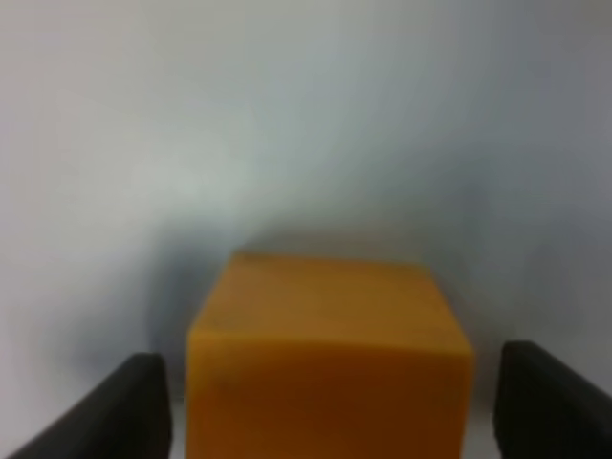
What is the distance between the camera and the orange cube near 330,359?
A: 124 millimeters B: 85 millimeters
B
What's the depth to the spot at 215,343?
A: 40 millimeters B: 85 millimeters C: 19 millimeters D: 9 millimeters
B
Of the two, the spot at 436,259 and the spot at 344,393, which one is farther back?
A: the spot at 436,259 B: the spot at 344,393
A
the depth at the spot at 452,170?
A: 63 millimeters B: 36 millimeters C: 113 millimeters D: 201 millimeters
C
